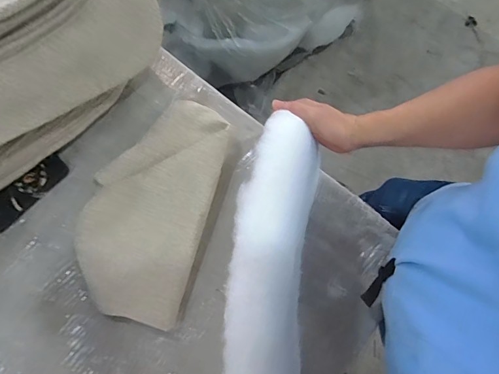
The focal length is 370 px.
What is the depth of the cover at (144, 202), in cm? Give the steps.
Endpoints: (181, 100), (115, 317)
Actual size: about 39.4 cm
Size in the image = sqrt((181 - 115)^2 + (317 - 100)^2) = 227 px
Distance from the camera = focal length * actual size / size in the image = 370 * 39.4 / 227 = 64.2 cm
